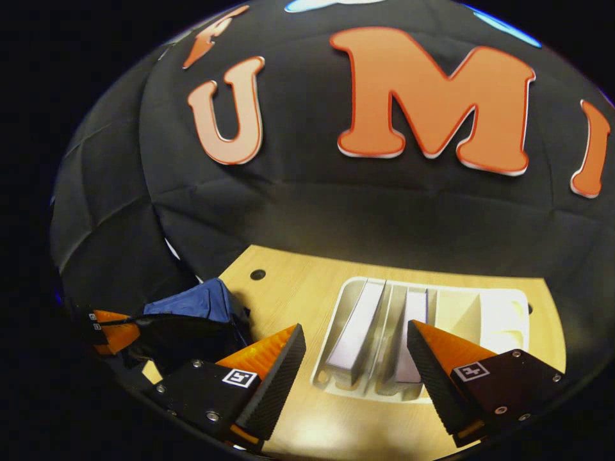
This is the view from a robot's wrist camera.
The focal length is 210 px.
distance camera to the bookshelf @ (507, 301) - 8 inches
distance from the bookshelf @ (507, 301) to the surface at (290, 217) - 22 inches
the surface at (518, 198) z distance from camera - 9 inches
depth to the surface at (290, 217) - 22 inches
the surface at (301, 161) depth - 16 inches
